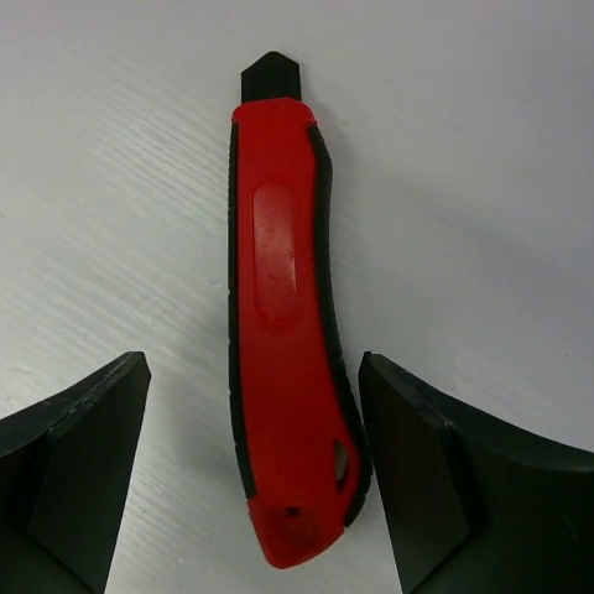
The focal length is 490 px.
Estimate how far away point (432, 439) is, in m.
0.09
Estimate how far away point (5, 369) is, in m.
0.18
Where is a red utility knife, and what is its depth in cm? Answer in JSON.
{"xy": [297, 427], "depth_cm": 14.1}
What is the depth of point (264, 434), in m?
0.14
